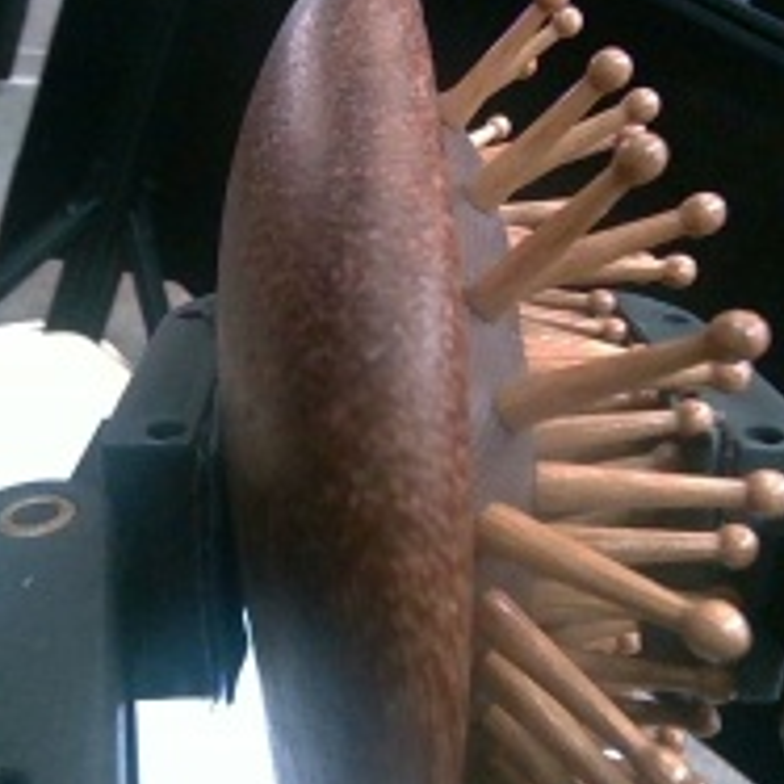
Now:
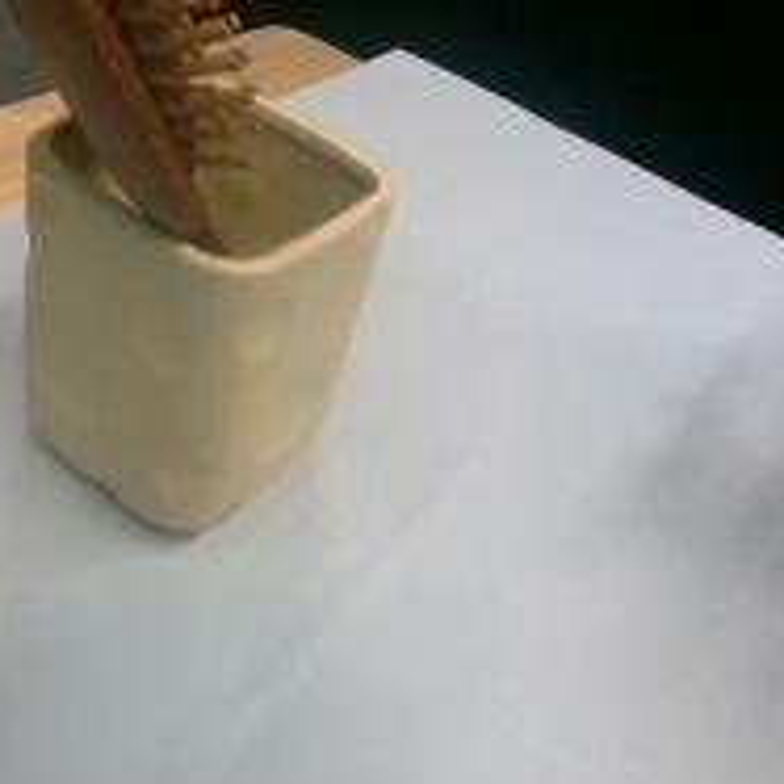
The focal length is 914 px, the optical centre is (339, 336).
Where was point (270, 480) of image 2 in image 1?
out of view
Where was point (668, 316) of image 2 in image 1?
hidden
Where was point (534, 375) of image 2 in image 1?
out of view
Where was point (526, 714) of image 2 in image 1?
out of view
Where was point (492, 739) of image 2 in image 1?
out of view
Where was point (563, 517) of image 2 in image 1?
out of view
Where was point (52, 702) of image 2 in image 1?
out of view
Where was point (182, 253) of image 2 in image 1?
out of view
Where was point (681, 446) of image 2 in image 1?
out of view
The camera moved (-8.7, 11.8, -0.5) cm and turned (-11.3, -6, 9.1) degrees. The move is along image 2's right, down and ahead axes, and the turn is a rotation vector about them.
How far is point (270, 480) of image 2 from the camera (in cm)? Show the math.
Match in image 1: out of view, so can't triangulate
Estimated depth ≈ 30.3 cm
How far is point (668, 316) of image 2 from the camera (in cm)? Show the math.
Match in image 1: hidden, so can't triangulate
Estimated depth ≈ 44.7 cm
